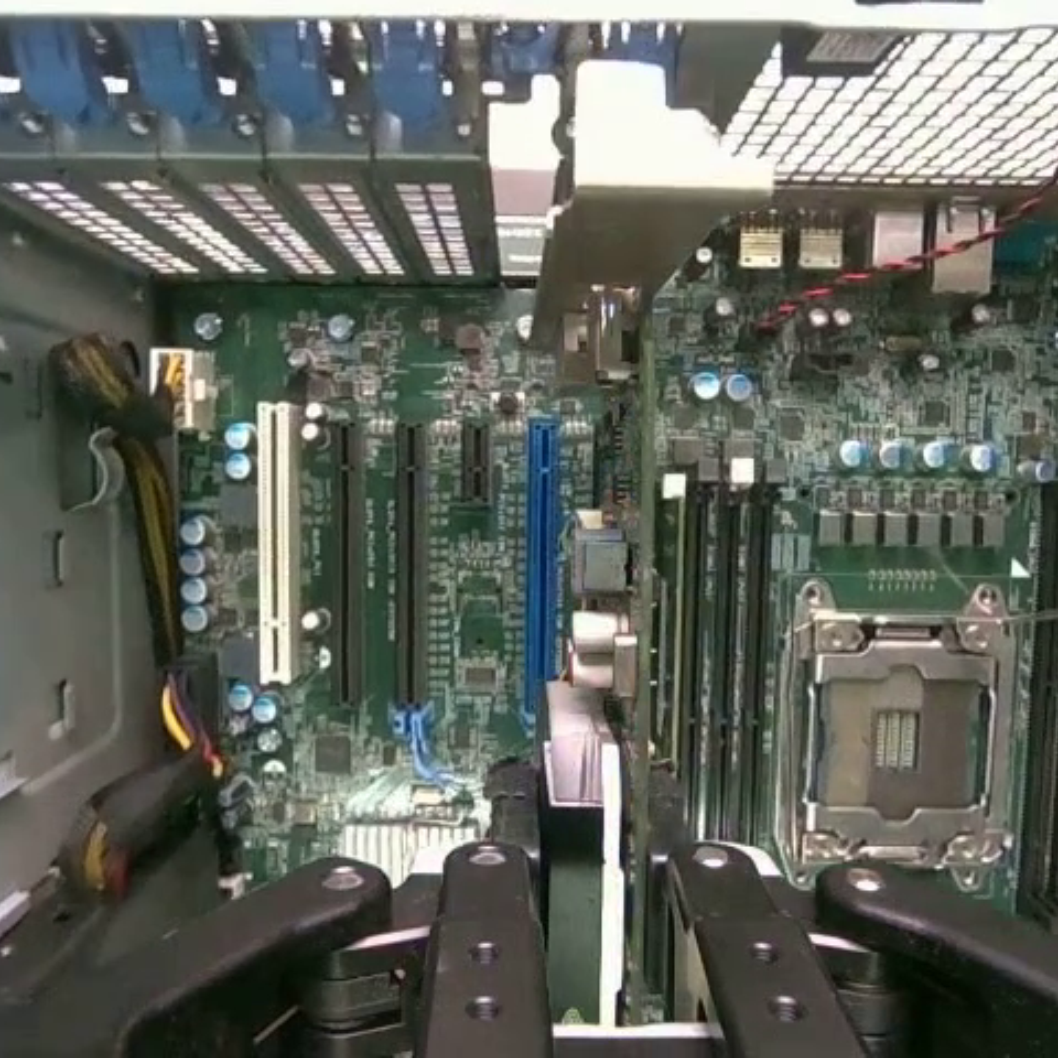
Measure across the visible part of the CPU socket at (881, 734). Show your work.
Real size ≈ 7.6 cm
Edges: (779, 732), (1010, 738)
Apparent size = √((1010 - 779)² + (738 - 732)²) = 231 px
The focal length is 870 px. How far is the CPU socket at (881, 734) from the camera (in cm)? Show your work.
Depth = focal length · real size / apparent size = 870 · 7.6 / 231 = 28.6 cm
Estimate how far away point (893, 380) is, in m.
0.272
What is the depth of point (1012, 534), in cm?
27.6
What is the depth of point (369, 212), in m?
0.197
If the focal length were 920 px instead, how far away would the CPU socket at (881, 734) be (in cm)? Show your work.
Depth = focal length · real size / apparent size = 920 · 7.6 / 231 = 30.3 cm
